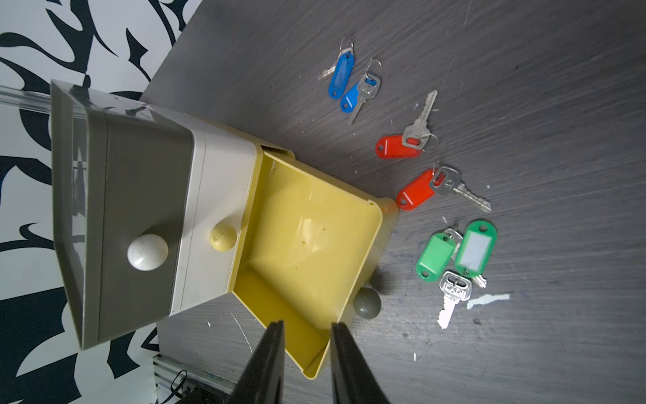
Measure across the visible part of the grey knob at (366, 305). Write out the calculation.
Physical span ≈ 2.8 cm
Edge pixels: (360, 316), (375, 291)
Apparent span = √((375 - 360)² + (316 - 291)²) = 29 px
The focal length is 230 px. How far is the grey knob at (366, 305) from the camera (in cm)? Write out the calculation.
Distance from the camera = focal length × physical span / apparent span = 230 × 2.8 / 29 = 22.2 cm
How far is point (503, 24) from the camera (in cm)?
18.4
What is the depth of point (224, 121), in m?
0.437
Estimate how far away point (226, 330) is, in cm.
46.5
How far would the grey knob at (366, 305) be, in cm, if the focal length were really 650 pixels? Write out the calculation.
Distance from the camera = focal length × physical span / apparent span = 650 × 2.8 / 29 = 62.8 cm
